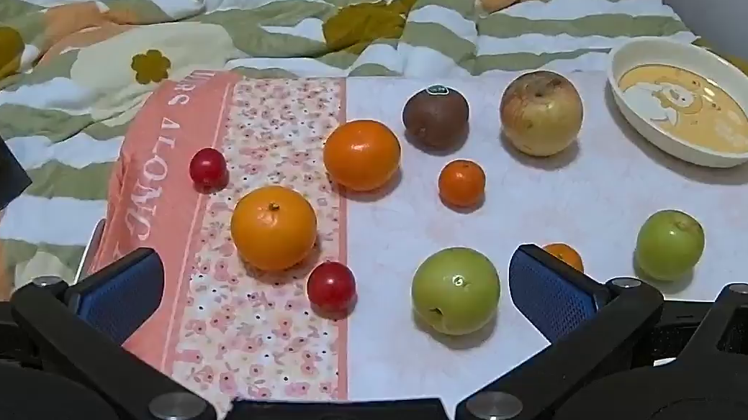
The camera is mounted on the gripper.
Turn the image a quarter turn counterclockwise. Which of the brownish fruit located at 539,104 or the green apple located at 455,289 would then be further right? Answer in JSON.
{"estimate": "the green apple"}
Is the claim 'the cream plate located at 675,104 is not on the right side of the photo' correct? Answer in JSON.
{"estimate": "no"}
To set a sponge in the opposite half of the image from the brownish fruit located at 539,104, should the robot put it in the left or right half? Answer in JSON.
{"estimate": "left"}
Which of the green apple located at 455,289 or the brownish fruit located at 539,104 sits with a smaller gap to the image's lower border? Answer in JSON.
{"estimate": "the green apple"}
